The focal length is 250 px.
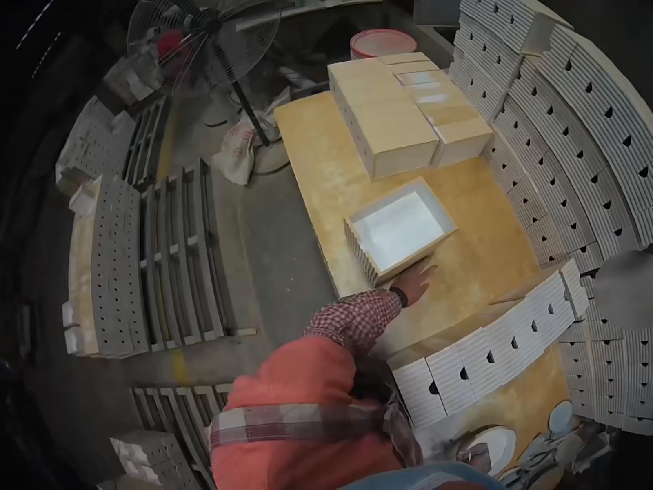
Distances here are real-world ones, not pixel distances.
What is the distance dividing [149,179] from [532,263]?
7.554ft

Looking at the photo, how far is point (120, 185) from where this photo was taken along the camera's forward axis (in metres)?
1.278

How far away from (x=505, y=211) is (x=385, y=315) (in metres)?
0.514

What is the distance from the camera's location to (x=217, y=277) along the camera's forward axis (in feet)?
4.563

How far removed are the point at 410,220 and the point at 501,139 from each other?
1.342 feet

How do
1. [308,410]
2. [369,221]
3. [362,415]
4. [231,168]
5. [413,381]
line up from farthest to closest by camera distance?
[231,168], [369,221], [413,381], [362,415], [308,410]

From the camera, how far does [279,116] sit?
80.3cm

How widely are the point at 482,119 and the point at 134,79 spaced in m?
3.081

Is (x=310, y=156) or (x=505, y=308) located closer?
(x=505, y=308)

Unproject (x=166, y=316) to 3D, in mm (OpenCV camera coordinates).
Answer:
(-985, 440, 1269)

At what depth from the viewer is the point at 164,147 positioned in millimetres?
1629

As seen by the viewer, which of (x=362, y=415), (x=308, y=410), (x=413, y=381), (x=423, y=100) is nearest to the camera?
(x=308, y=410)

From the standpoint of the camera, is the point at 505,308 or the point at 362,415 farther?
the point at 505,308

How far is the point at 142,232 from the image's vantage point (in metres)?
1.396

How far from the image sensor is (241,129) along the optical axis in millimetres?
1430

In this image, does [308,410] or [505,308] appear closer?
[308,410]

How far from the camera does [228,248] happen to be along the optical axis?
4.731 feet

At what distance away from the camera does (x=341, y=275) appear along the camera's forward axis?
64.3cm

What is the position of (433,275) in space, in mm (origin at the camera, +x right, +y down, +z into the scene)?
(270, 79, 591)

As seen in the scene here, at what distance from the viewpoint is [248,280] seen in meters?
1.355

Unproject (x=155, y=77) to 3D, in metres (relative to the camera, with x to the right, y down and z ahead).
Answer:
(-1.873, -1.745, 1.758)

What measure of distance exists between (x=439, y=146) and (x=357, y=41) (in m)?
0.684

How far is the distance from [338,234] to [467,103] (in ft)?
1.900
